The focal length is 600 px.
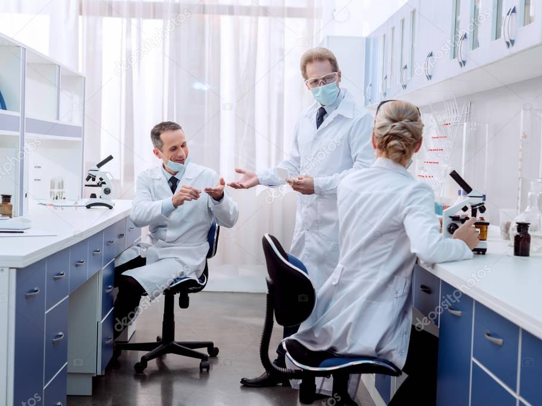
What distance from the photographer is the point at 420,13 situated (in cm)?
282

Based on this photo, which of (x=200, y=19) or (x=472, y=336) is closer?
(x=472, y=336)

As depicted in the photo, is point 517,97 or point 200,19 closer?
point 517,97

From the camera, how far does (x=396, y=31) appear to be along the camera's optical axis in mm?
3268

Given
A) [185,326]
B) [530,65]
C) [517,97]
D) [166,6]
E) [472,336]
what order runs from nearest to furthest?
[472,336], [530,65], [517,97], [185,326], [166,6]

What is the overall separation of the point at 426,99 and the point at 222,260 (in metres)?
2.22

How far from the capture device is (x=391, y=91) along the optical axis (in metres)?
3.32

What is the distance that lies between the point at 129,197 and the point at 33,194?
1291 millimetres

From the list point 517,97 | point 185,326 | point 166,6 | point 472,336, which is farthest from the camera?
point 166,6

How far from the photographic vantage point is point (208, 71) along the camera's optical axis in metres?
4.73

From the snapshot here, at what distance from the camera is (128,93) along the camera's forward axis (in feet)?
15.5

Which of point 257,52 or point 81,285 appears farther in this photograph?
point 257,52

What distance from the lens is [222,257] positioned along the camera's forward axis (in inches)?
190

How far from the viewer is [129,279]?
2814 millimetres

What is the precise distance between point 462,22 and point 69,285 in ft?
5.91

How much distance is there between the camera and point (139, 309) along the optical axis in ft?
12.1

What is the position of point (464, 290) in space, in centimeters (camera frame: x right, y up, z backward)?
(50, -23, -153)

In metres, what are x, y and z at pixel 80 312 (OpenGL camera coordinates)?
(-0.86, -0.49, -2.69)

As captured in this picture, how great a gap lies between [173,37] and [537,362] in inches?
161

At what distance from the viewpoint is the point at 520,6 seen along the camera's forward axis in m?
1.84

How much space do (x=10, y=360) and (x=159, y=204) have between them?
125 cm

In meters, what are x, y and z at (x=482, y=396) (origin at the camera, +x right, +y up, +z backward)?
(0.52, -0.47, -1.46)

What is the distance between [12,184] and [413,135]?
186 cm
